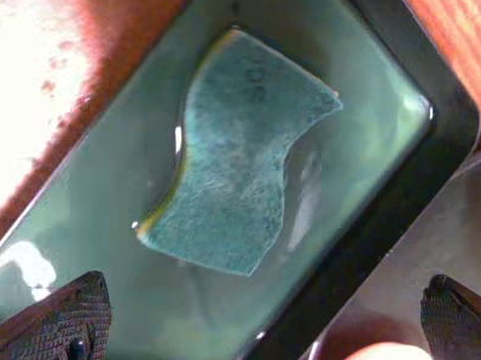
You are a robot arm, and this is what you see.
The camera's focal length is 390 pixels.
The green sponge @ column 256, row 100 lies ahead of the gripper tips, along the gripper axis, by 10.9 centimetres.
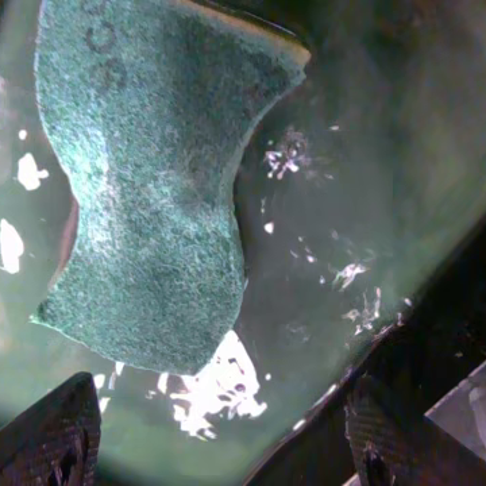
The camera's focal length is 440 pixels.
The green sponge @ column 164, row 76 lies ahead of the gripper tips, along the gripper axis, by 5.5 centimetres.
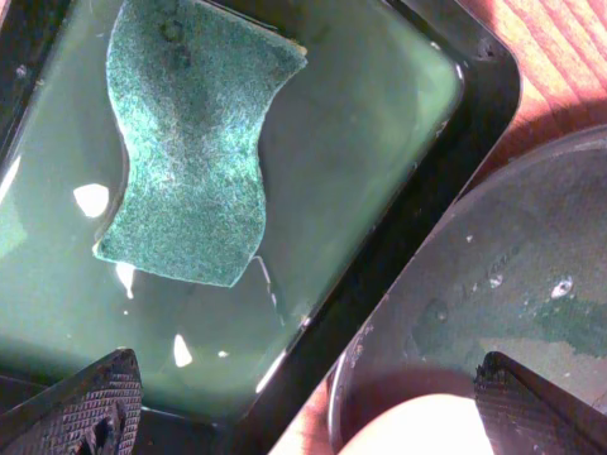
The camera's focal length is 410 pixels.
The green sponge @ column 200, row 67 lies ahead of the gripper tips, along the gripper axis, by 10.7 centimetres.
